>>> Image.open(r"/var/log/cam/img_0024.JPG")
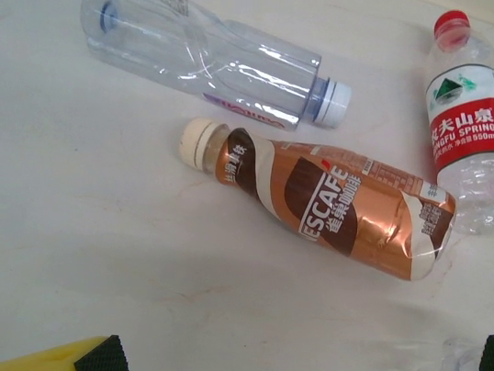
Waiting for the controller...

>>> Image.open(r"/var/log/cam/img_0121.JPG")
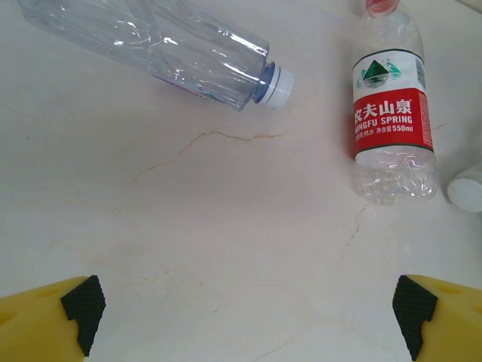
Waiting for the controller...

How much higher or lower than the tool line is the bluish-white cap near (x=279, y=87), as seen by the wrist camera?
up 39 mm
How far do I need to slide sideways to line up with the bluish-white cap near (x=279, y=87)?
right 26 mm
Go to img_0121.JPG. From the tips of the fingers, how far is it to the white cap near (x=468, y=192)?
298 mm
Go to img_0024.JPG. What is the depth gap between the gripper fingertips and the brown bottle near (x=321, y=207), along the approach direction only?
108 mm
